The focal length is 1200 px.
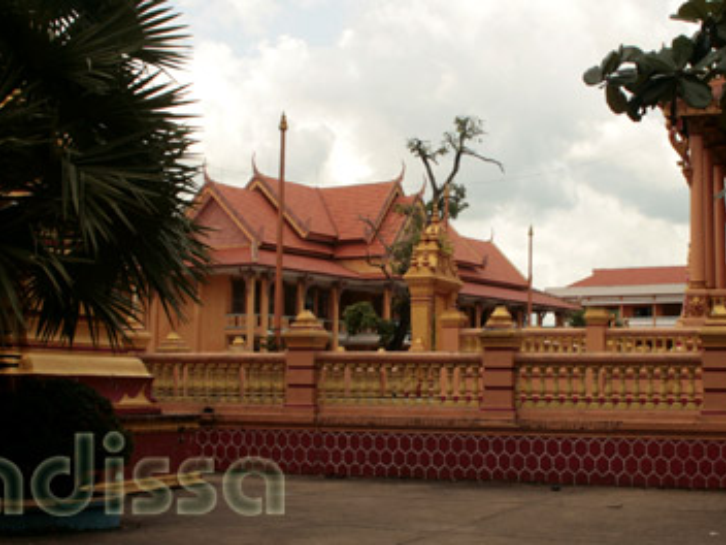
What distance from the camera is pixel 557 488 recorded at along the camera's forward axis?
40.9 ft

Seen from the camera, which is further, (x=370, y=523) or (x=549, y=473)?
(x=549, y=473)

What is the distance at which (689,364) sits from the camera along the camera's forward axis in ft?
41.1

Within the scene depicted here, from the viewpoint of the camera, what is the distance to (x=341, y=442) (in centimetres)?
1413

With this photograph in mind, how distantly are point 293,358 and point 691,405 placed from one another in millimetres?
4815

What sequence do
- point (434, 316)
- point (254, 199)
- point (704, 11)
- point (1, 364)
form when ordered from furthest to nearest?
1. point (254, 199)
2. point (434, 316)
3. point (1, 364)
4. point (704, 11)

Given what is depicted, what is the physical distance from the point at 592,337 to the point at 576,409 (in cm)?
501

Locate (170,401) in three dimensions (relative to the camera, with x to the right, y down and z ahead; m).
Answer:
(-2.49, 1.67, 15.61)

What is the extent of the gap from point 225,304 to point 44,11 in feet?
118

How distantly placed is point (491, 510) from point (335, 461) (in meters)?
4.06

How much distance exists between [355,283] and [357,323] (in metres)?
6.99

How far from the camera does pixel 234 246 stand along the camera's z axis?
4245cm

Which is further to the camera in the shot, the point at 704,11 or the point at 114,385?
the point at 114,385

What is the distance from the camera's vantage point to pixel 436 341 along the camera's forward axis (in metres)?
20.0

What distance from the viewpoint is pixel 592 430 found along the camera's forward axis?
1276cm

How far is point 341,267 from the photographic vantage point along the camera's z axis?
46298mm

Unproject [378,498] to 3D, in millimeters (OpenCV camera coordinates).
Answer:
(150, 2173, 11520)

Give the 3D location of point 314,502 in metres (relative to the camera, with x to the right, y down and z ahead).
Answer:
(-0.45, 2.14, 11.15)

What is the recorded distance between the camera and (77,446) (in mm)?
8524

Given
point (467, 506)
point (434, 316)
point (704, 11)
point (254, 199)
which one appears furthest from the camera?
point (254, 199)

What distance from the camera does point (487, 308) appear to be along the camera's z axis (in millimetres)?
56049

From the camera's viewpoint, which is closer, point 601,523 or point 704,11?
point 704,11

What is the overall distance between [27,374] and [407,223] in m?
34.0
